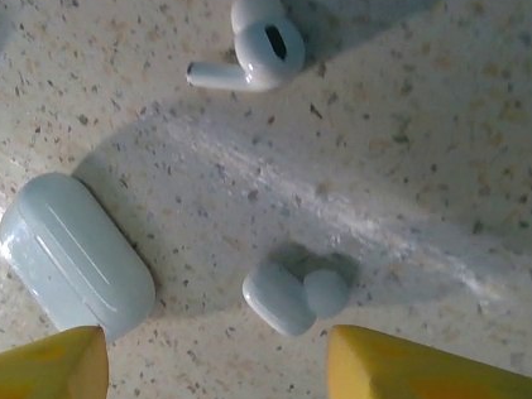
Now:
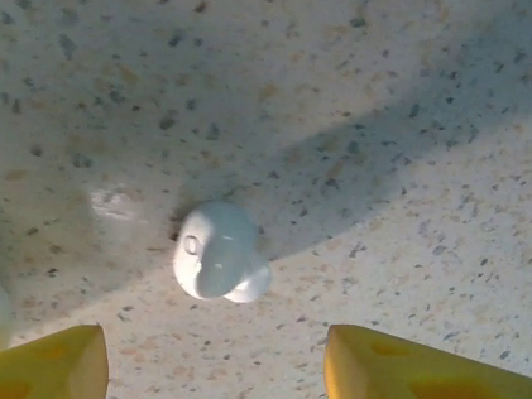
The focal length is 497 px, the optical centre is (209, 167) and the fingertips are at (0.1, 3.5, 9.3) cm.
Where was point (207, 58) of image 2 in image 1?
[277, 155]
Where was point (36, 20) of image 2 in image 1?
[178, 122]
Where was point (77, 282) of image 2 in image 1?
[200, 295]
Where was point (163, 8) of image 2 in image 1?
[247, 119]
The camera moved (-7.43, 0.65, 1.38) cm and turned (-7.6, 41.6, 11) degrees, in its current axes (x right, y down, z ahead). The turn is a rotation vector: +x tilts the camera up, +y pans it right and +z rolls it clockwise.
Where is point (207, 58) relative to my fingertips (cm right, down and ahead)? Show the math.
Match in image 1: (277, 155)
Lens distortion: small
Without the rotation = (277, 155) rotated by (7.6, -41.6, -11) degrees = (-136, 102)
Shift in x = -136 - 207 = -343 px
Pixels from centre = -136 - 209 = -345 px
Depth = (focal length × move right - pixels from centre × move ahead) / shift = (497 × (-7.43) - (-345) × 1.38) / (-343) = (-3692.71 - (-476.1)) / (-343) = -3216.61 / (-343) = 9.4 cm
Right of the camera = (x - centre x) × depth / focal length = (207 - 209) × 9.4 / 497 = 0.0 cm
Down from the camera = (y - centre y) × depth / focal length = (58 - 167) × 9.4 / 497 = -2.1 cm
Offset = (right, down, depth) - fingertips = (0.0, -2.1, 9.4) - (0.1, 3.5, 9.3) = (-0.1, -5.6, 0.1) cm
Between the fingers? no
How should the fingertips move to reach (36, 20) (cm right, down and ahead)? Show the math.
Match in image 1: (178, 122)
Lens distortion: small
Without the rotation = (178, 122) rotated by (7.6, -41.6, -11) degrees = (-320, 74)
Shift in x = -320 - 36 = -356 px
Pixels from centre = -320 - 209 = -529 px
Depth = (focal length × move right - pixels from centre × move ahead) / shift = (497 × (-7.43) - (-529) × 1.38) / (-356) = (-3692.71 - (-730.02)) / (-356) = -2962.69 / (-356) = 8.3 cm
Right of the camera = (x - centre x) × depth / focal length = (36 - 209) × 8.3 / 497 = -2.9 cm
Down from the camera = (y - centre y) × depth / focal length = (20 - 167) × 8.3 / 497 = -2.5 cm
Offset = (right, down, depth) - fingertips = (-2.9, -2.5, 8.3) - (0.1, 3.5, 9.3) = (-3.0, -6.0, -1.0) cm
Between the fingers? no
